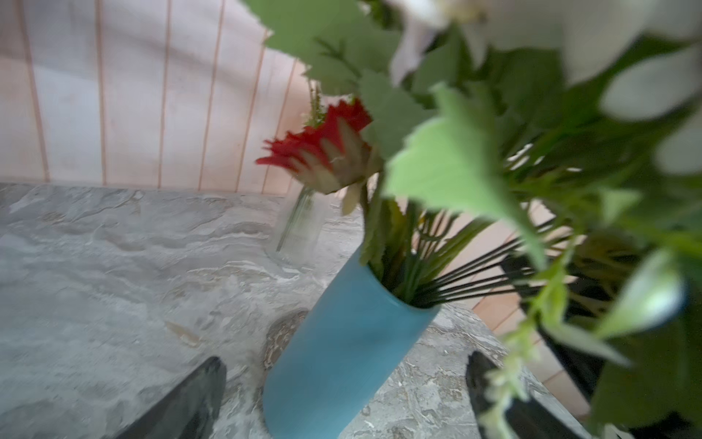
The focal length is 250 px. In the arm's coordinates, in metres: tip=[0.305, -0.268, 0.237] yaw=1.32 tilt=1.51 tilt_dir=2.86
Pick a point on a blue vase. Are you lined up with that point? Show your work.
Blue vase: pixel (359, 331)
Where the gripper would land if it went straight down: below the picture
Offset right in the picture ≈ 0.036 m
Offset up in the picture ≈ 0.062 m
Picture right, in the arm's axes = (cos(yaw), sin(yaw)) = (cos(1.32), sin(1.32)) = (0.248, 0.969)
Picture up, in the arm's axes = (-sin(yaw), cos(yaw)) = (-0.969, 0.248)
Move = offset right × picture right + offset up × picture up = 0.036 × (0.248, 0.969) + 0.062 × (-0.969, 0.248) = (-0.051, 0.050) m
Target = tip + move = (0.305, -0.268) + (-0.051, 0.050) = (0.254, -0.218) m
Length of the move = √((-0.051)² + 0.050²) = 0.071 m
Lined up (within 0.02 m)? 0.071 ≥ 0.02, so no
